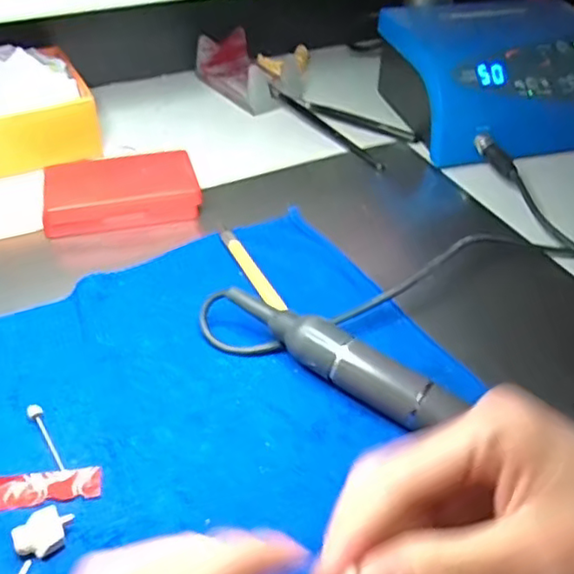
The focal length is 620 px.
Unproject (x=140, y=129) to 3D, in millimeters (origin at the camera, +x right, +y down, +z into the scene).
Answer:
(-139, -149, 587)

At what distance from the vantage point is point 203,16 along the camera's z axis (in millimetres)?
606

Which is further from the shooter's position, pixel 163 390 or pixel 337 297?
pixel 337 297

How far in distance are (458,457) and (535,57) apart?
0.42 m

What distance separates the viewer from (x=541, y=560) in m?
0.19

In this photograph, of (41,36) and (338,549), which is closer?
(338,549)

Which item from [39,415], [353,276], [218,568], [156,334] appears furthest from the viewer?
[353,276]

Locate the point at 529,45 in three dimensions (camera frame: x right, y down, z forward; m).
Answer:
(0.204, -0.203, 0.521)

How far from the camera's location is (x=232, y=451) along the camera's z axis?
0.31 m

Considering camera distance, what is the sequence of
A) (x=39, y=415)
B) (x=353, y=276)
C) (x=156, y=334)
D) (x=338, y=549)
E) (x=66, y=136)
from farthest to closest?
1. (x=66, y=136)
2. (x=353, y=276)
3. (x=156, y=334)
4. (x=39, y=415)
5. (x=338, y=549)

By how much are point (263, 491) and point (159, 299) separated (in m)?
0.14

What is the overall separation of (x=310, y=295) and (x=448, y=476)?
0.20m

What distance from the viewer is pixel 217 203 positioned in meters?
0.50

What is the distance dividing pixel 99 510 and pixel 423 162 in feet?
1.26

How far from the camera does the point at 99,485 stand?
29.0cm

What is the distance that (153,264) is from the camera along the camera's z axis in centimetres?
41.1

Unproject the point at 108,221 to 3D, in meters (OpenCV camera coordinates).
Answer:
(-0.125, -0.046, 0.435)

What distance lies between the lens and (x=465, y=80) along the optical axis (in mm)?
503

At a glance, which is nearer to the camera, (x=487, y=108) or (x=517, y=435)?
(x=517, y=435)

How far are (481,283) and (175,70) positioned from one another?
0.39 m

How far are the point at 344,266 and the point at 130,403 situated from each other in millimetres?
167

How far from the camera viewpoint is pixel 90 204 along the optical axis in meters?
0.43

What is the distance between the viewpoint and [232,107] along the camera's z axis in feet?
1.96
